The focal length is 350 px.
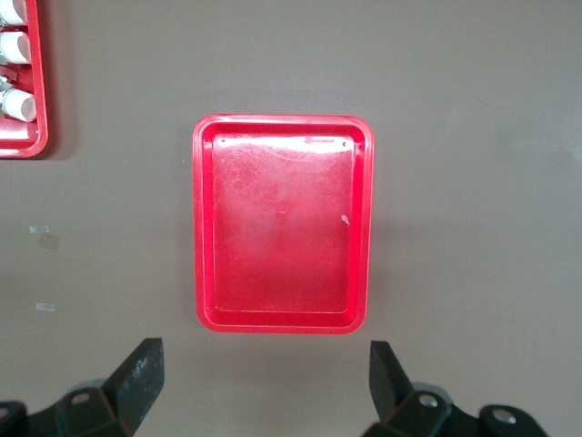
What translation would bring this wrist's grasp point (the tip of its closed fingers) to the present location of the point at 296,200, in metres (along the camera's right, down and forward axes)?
(0.015, -0.090, 0.386)

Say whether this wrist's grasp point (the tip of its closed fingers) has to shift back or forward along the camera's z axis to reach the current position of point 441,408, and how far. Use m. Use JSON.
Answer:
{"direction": "back", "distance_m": 0.063}

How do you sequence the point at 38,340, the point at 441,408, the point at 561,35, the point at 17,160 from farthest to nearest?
the point at 38,340, the point at 17,160, the point at 561,35, the point at 441,408

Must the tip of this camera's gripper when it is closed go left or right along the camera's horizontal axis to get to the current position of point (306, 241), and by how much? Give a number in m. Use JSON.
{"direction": "right", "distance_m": 0.031}

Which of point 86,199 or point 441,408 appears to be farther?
point 86,199

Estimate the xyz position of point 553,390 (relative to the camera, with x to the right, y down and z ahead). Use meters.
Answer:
(0.440, 0.288, 0.591)

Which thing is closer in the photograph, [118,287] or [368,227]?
[368,227]

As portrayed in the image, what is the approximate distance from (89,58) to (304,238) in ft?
1.392

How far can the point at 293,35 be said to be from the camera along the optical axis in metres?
0.518

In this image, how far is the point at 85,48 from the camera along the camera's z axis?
523mm

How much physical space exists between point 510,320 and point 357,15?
539mm

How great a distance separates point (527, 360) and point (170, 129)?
2.273 ft

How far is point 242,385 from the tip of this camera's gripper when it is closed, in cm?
49.2

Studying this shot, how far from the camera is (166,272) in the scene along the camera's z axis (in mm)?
571

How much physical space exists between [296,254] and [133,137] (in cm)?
31.3

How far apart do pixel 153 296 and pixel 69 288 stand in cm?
14.0

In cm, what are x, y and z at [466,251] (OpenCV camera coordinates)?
(27.8, 5.1, 56.0)

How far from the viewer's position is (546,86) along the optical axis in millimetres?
523

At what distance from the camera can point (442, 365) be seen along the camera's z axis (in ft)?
1.926

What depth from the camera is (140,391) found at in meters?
0.128

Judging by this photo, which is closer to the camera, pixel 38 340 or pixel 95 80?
pixel 95 80

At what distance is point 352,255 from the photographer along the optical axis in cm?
55.7

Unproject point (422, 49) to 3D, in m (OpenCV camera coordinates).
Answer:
(0.191, -0.253, 0.518)

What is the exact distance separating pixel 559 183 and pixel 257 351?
55.1 cm

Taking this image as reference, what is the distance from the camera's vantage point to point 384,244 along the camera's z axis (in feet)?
1.836

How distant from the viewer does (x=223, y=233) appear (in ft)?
1.832

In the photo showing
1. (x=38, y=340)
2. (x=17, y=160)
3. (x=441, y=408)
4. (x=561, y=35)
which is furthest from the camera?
(x=38, y=340)
